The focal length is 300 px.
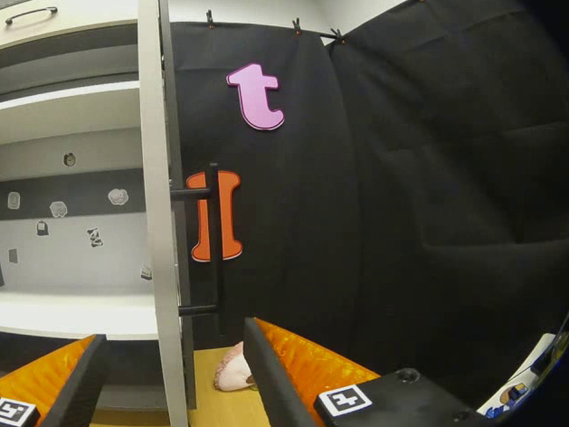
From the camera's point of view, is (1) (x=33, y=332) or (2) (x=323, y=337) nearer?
(1) (x=33, y=332)

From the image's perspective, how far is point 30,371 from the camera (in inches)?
2.60

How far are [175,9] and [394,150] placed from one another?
107.4 cm

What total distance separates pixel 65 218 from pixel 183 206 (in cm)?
43.6

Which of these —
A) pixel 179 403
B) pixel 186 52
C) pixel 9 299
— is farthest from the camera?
pixel 186 52

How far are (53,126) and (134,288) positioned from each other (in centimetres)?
49.8

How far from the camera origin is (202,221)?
89.8cm

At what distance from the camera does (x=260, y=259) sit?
98.6 cm

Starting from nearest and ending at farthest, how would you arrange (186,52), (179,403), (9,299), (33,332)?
(179,403), (33,332), (9,299), (186,52)

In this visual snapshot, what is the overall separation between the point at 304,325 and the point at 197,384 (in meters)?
0.479

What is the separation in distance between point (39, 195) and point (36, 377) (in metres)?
0.729

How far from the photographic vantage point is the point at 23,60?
0.335 metres

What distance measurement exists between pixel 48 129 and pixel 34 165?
0.164 meters

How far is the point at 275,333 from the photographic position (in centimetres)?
13.4

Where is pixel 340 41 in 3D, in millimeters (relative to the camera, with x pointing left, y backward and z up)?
(-319, -1023, 790)

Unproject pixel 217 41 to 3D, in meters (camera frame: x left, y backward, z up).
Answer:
(0.187, -0.916, 0.747)

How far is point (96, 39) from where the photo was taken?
0.376 m

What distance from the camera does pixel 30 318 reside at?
358 millimetres

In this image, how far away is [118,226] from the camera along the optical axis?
635 millimetres

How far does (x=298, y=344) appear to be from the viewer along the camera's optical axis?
0.122 meters

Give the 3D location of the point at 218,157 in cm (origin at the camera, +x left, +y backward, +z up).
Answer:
(21.1, -92.2, 20.9)

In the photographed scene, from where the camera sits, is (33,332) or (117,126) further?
(117,126)

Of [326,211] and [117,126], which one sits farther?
[326,211]
